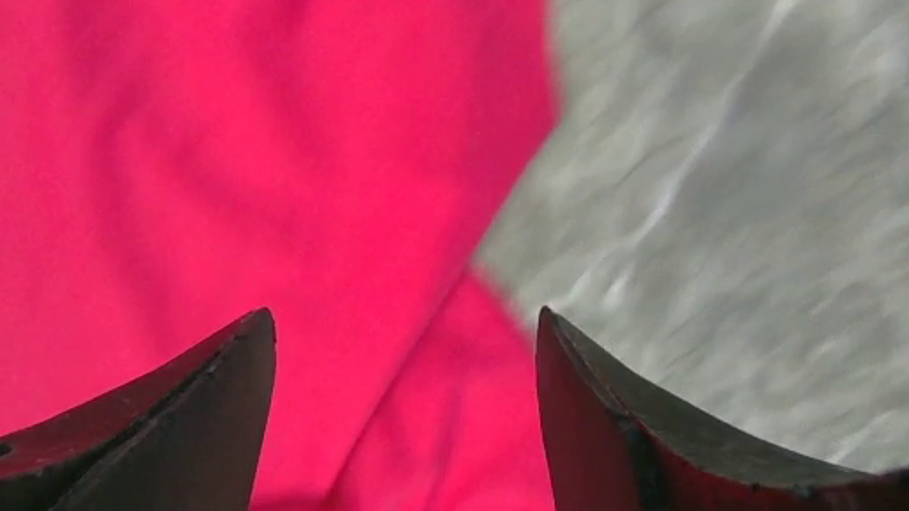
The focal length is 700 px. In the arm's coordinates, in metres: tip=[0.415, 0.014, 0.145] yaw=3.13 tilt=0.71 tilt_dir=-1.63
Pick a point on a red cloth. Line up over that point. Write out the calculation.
Red cloth: pixel (186, 75)
Where the gripper would land: (403, 232)
Offset right in the image ~ -0.080 m
Offset up in the image ~ 0.061 m
Image right, in the arm's axes = (cos(yaw), sin(yaw)) = (cos(3.13), sin(3.13)) = (-1.000, 0.012)
Image up, in the arm's axes = (-sin(yaw), cos(yaw)) = (-0.012, -1.000)
Move = offset right * image right + offset up * image up = -0.080 * (-1.000, 0.012) + 0.061 * (-0.012, -1.000) = (0.079, -0.062) m
Target = tip + move = (0.415, 0.014) + (0.079, -0.062) = (0.494, -0.048) m
Distance to move = sqrt(0.079**2 + (-0.062)**2) = 0.100 m
Already lined up (within 0.02 m)? 0.100 >= 0.02, so no
